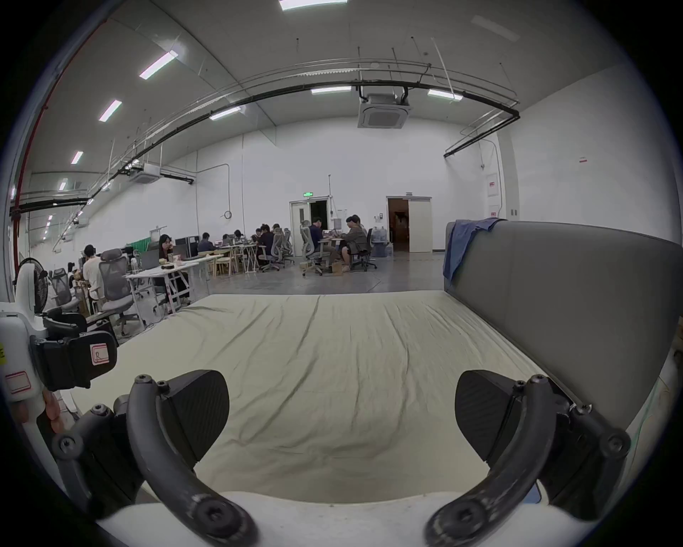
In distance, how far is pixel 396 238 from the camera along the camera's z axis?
7.206 metres

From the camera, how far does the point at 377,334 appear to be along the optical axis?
0.874 metres

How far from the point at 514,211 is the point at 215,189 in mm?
11693

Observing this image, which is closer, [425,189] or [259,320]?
[259,320]

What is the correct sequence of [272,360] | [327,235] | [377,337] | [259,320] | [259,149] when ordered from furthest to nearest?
[259,149]
[327,235]
[259,320]
[377,337]
[272,360]

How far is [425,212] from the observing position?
22.468 feet

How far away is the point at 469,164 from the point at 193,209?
11.726 meters

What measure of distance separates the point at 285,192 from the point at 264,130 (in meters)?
2.509

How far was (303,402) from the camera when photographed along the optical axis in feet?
1.656

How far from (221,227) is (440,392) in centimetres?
885.7

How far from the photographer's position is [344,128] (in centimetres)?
627.2

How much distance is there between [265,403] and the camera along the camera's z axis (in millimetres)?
492

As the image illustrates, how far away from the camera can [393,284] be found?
11.567 feet

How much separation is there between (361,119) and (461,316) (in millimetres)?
4211

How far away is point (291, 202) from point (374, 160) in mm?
3401

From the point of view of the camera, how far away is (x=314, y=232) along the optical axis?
4.194 metres

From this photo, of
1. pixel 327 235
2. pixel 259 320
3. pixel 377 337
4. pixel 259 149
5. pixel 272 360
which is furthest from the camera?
pixel 259 149

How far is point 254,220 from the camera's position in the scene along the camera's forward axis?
7.178 m

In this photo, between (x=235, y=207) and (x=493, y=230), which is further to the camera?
(x=235, y=207)

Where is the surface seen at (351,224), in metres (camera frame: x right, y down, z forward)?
(0.229, -1.135, 4.595)

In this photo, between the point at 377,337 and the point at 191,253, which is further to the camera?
the point at 191,253

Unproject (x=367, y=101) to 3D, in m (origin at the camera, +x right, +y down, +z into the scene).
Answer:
(0.496, -3.246, 2.902)

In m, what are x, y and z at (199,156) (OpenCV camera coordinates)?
(-6.332, -5.213, 6.557)
